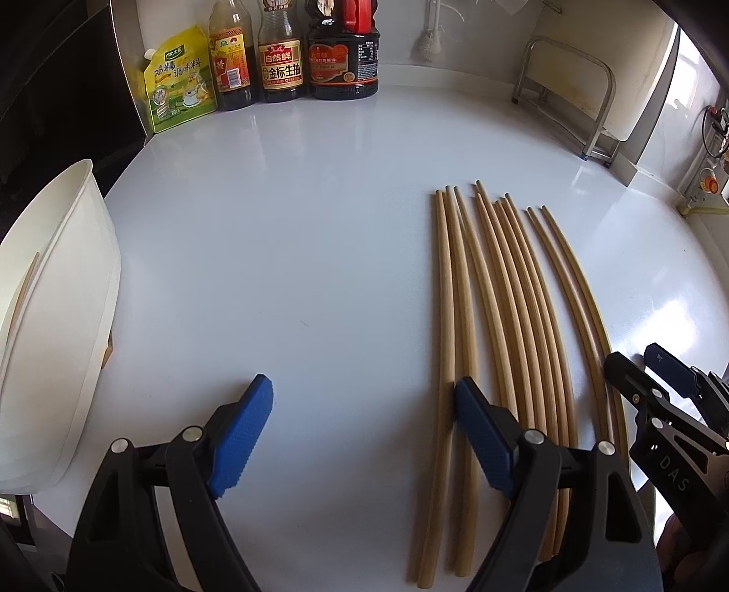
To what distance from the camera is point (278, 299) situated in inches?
5.71

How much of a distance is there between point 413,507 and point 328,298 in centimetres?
11.0

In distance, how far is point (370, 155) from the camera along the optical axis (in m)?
0.223

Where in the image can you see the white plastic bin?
(69, 296)

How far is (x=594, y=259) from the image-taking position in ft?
0.557

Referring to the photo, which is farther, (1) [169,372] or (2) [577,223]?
(2) [577,223]

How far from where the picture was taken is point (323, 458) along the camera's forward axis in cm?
10.5

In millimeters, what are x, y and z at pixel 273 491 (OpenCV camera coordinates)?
(-39, 80, 96)

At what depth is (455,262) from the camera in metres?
0.158

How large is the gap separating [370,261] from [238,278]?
0.256 ft

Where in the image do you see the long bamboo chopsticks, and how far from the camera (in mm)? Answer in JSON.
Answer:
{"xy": [511, 297], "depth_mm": 142}

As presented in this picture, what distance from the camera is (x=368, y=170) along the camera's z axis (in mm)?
208

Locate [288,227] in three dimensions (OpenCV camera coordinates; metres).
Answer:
(-0.049, -0.051, 0.173)

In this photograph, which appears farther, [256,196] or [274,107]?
[274,107]

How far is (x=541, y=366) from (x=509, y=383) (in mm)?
24

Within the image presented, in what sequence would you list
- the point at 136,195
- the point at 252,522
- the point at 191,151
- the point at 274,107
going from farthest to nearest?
1. the point at 274,107
2. the point at 191,151
3. the point at 136,195
4. the point at 252,522

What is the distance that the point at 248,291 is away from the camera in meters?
0.147

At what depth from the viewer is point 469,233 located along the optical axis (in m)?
0.169

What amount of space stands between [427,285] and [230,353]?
111mm
